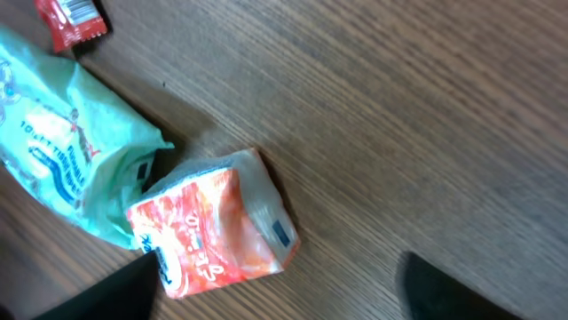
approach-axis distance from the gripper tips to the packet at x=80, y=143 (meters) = 0.050
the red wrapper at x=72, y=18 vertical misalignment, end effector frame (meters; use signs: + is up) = 0.076
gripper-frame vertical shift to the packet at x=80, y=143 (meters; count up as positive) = 0.023
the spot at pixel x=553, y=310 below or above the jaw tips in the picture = below
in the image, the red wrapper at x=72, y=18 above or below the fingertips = above
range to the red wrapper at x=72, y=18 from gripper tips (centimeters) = 15.4
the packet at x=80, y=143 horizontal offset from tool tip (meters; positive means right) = -0.093
